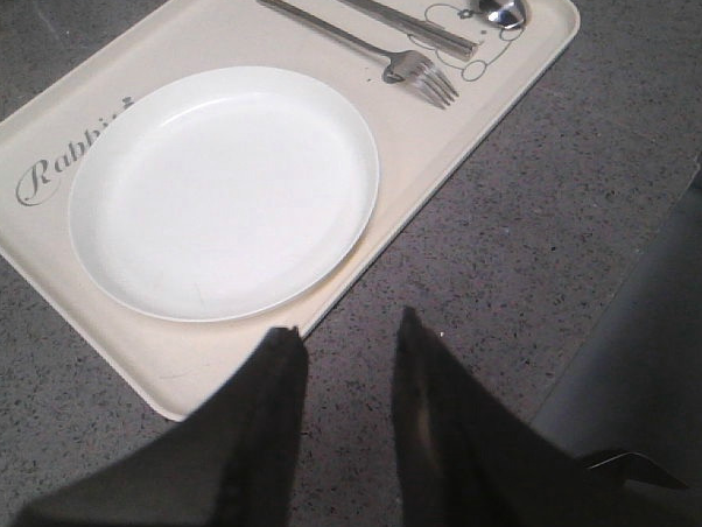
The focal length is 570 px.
If I'm looking through this camera, how far away is the point at [456, 121]?
A) 129 millimetres B) 218 millimetres C) 367 millimetres
Answer: C)
Straight-line distance, the point at [105, 231] to the point at [468, 496]?
A) 316 millimetres B) 553 millimetres C) 180 millimetres D) 103 millimetres
Answer: A)
What's the distance from my viewpoint to the point at [105, 231]?
A) 1164 millimetres B) 631 millimetres C) 186 millimetres D) 342 millimetres
Answer: D)
How far away does the point at [690, 67] sit from the point where this was shot?
A) 199 millimetres B) 106 millimetres C) 374 millimetres
Answer: C)
depth of the point at [623, 173]
A) 181 millimetres B) 339 millimetres C) 97 millimetres
Answer: B)
